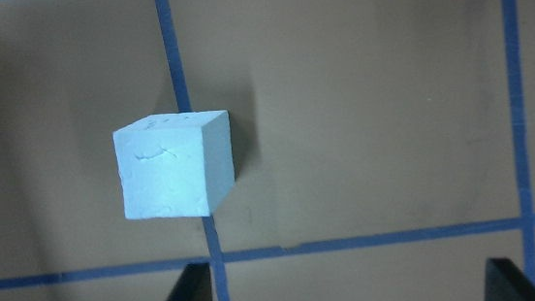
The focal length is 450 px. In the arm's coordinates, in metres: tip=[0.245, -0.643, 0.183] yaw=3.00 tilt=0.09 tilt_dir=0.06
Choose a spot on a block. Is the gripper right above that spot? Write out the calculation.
Block: pixel (173, 156)
Where the gripper would land: (350, 153)
Gap right in the picture: about -0.112 m
Gap up in the picture: about 0.013 m
Picture right, in the arm's axes = (cos(yaw), sin(yaw)) = (cos(3.00), sin(3.00)) = (-0.990, 0.141)
Picture up, in the arm's axes = (-sin(yaw), cos(yaw)) = (-0.141, -0.990)
Move = gap right * picture right + gap up * picture up = -0.112 * (-0.990, 0.141) + 0.013 * (-0.141, -0.990) = (0.109, -0.029) m
Goal = tip + move = (0.245, -0.643) + (0.109, -0.029) = (0.354, -0.672) m
Distance to move = sqrt(0.109^2 + (-0.029)^2) = 0.113 m
Lined up (within 0.02 m)? 0.113 >= 0.02, so no
